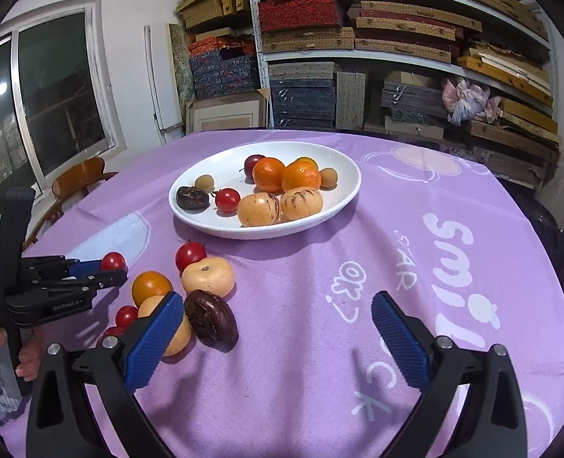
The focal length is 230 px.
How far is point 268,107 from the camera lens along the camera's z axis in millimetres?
1247

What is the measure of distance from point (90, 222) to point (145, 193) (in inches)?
5.03

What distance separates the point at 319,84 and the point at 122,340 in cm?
139.5

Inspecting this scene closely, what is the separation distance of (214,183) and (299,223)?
0.642ft

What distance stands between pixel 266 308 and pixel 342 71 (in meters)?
1.386

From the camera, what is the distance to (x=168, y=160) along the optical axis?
523 millimetres

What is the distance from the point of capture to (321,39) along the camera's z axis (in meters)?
0.909

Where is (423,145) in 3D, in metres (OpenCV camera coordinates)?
(0.786, -0.461, 1.049)

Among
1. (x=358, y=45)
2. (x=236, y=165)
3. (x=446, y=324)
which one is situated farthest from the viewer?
(x=358, y=45)

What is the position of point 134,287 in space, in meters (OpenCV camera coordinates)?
(-0.126, 0.050, 0.163)

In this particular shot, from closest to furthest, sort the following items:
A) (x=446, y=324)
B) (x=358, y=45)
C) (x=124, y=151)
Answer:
1. (x=446, y=324)
2. (x=358, y=45)
3. (x=124, y=151)

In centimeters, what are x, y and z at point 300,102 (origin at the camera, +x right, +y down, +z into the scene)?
(11.2, -75.3, 122.7)

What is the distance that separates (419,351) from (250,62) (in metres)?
1.607

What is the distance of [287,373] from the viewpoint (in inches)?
5.28

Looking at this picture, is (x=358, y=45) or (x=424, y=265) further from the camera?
(x=358, y=45)

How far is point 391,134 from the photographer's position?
1.095 m

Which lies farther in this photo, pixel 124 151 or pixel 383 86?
pixel 124 151

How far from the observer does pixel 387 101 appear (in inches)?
39.83

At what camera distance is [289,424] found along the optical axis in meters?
0.105

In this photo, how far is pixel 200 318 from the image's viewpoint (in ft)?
0.455

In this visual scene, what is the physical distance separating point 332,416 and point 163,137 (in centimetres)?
171.9

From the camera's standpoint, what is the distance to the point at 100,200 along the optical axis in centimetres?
39.2

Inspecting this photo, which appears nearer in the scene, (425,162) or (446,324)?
(446,324)
